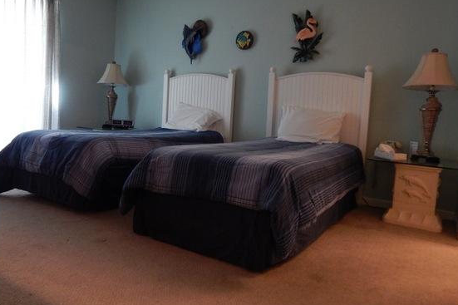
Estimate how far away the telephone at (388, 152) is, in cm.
293.9
